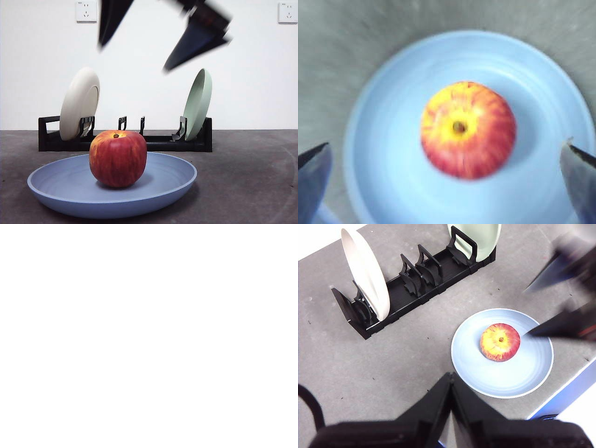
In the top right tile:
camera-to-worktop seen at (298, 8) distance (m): 0.37
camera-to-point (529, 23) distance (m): 0.32
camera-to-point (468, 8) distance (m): 0.34
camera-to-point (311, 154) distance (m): 0.10
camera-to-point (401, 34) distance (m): 0.34
